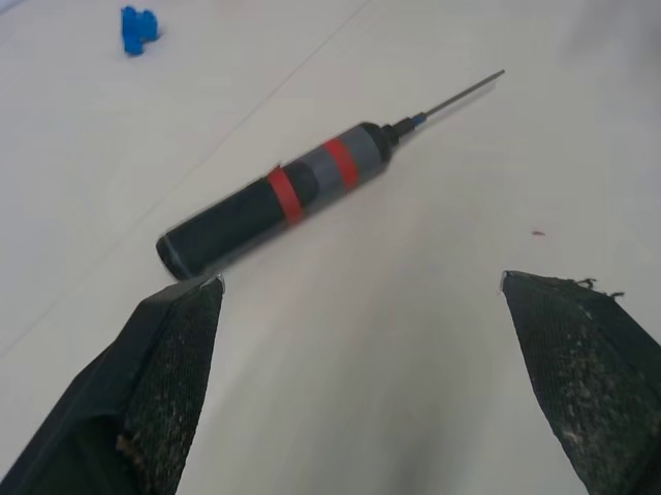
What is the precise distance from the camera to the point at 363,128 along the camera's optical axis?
253 millimetres

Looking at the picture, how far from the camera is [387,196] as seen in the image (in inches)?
10.52

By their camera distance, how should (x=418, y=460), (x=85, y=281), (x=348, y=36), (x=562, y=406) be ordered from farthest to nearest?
(x=348, y=36) → (x=85, y=281) → (x=418, y=460) → (x=562, y=406)

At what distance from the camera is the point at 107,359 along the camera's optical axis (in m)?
0.06

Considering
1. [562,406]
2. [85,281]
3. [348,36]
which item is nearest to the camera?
[562,406]

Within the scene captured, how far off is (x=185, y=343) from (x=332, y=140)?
19.6cm

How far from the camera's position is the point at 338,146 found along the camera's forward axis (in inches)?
9.66

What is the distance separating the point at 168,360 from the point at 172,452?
0.053 ft

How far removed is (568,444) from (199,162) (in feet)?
0.95

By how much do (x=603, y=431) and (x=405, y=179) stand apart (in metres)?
0.22

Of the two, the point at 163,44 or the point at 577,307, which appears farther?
the point at 163,44

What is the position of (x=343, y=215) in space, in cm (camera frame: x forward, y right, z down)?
(26.5, 0.8, -2.3)

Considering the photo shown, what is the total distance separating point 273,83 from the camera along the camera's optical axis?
0.35 metres

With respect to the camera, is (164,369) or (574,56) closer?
(164,369)

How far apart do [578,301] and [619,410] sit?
1.9cm

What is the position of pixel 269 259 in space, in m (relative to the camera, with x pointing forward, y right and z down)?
(0.256, -0.039, 0.006)

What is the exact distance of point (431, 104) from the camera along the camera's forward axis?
299 mm

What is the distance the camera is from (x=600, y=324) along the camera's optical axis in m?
0.07

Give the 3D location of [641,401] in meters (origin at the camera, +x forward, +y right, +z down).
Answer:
(0.059, 0.046, 0.022)

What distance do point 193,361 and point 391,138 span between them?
216mm

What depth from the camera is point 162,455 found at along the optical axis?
6.5cm

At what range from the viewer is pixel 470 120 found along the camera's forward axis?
11.26 inches

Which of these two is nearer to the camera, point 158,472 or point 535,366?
point 158,472
